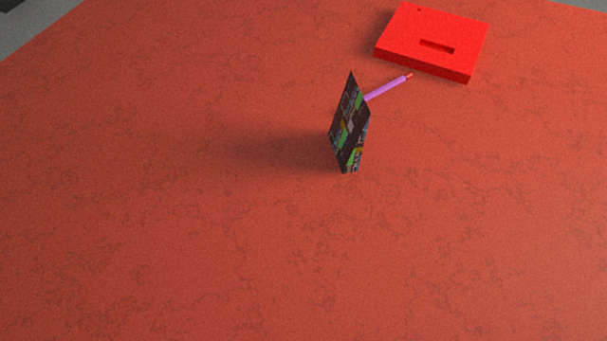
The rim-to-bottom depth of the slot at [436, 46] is 7 millimeters.
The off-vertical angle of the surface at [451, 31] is 90°.
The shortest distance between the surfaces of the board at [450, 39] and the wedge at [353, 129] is 146 millimeters.
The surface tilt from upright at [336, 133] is 11°.
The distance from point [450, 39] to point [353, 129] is 255 millimeters.
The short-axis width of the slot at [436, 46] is 15 millimeters.
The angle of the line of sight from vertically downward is 34°.
